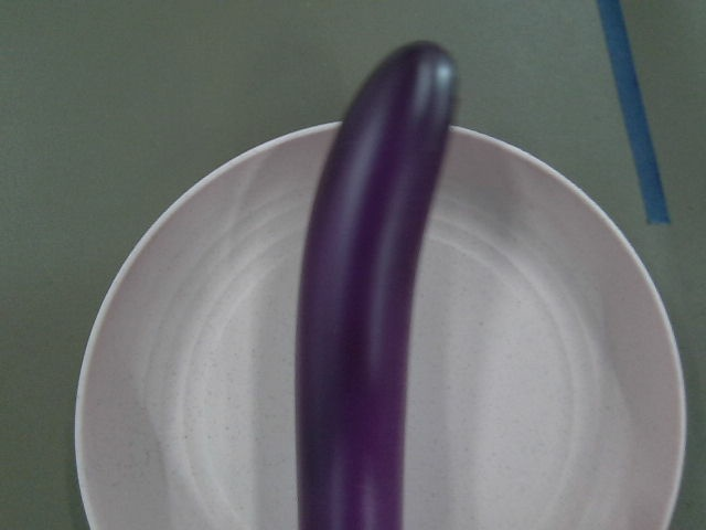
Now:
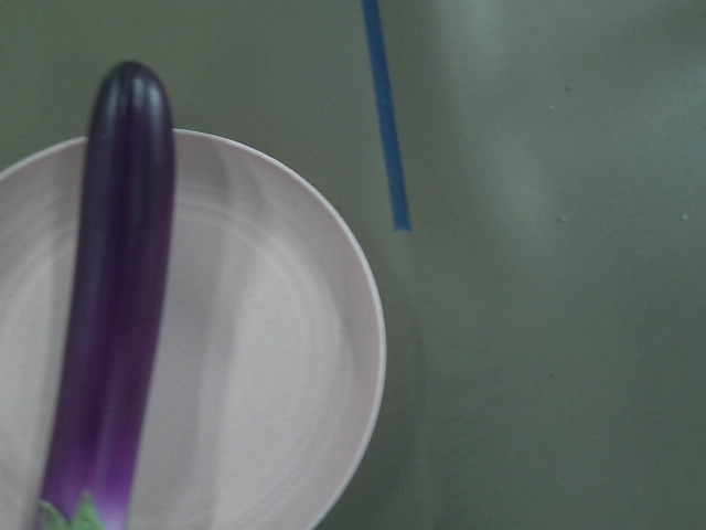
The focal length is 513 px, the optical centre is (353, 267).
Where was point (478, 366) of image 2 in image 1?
out of view
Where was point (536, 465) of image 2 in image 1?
out of view
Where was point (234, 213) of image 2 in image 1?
[453, 221]
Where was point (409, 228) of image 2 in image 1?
[667, 218]
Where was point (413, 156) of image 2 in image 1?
[663, 124]
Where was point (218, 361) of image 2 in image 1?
[453, 406]
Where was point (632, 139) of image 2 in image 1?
out of view
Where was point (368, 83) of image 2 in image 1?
[598, 33]
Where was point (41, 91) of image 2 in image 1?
[202, 86]
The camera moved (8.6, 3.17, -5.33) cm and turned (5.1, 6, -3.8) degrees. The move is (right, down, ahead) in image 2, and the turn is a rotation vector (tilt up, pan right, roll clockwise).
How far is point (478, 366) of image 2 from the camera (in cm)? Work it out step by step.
Same point in image 1: out of view, so can't triangulate
Estimated depth ≈ 29.6 cm
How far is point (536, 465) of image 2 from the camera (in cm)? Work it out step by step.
Same point in image 1: out of view, so can't triangulate
Estimated depth ≈ 29.3 cm
